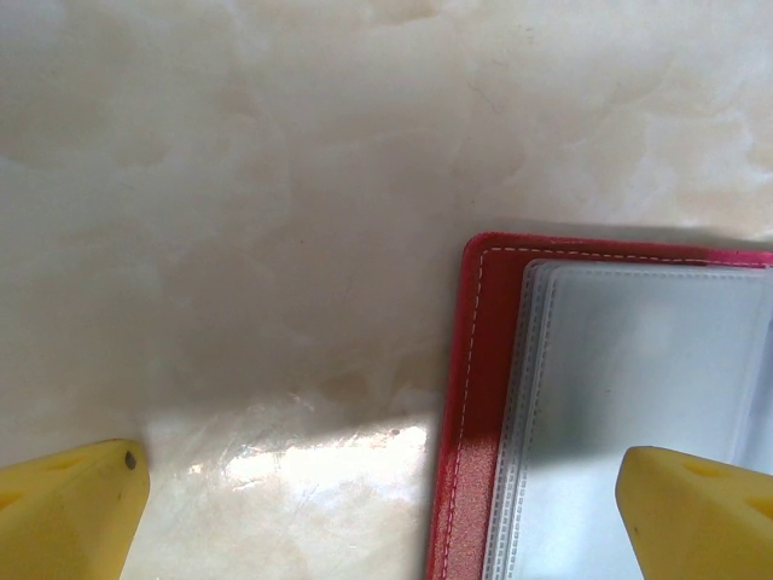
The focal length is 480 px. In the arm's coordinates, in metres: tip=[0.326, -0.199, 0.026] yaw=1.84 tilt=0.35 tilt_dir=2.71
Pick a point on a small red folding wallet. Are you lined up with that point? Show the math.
Small red folding wallet: pixel (495, 260)
Where the gripper would land: (369, 436)
Offset right in the image: about 0.025 m
Offset up in the image: about 0.040 m
Image right, in the arm's axes = (cos(yaw), sin(yaw)) = (cos(1.84), sin(1.84)) = (-0.266, 0.964)
Image up, in the arm's axes = (-sin(yaw), cos(yaw)) = (-0.964, -0.266)
Move = offset right * image right + offset up * image up = 0.025 * (-0.266, 0.964) + 0.040 * (-0.964, -0.266) = (-0.045, 0.013) m
Goal = tip + move = (0.326, -0.199) + (-0.045, 0.013) = (0.281, -0.186) m
Distance to move = sqrt((-0.045)^2 + 0.013^2) = 0.047 m
Lined up (within 0.02 m)? 0.047 >= 0.02, so no
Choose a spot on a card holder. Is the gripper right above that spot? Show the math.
Card holder: pixel (634, 353)
Where the gripper would land: (369, 436)
Offset right in the image: about 0.056 m
Offset up in the image: about 0.020 m
Image right, in the arm's axes = (cos(yaw), sin(yaw)) = (cos(1.84), sin(1.84)) = (-0.266, 0.964)
Image up, in the arm's axes = (-sin(yaw), cos(yaw)) = (-0.964, -0.266)
Move = offset right * image right + offset up * image up = 0.056 * (-0.266, 0.964) + 0.020 * (-0.964, -0.266) = (-0.034, 0.049) m
Goal = tip + move = (0.326, -0.199) + (-0.034, 0.049) = (0.292, -0.150) m
Distance to move = sqrt((-0.034)^2 + 0.049^2) = 0.060 m
Lined up (within 0.02 m)? 0.060 >= 0.02, so no
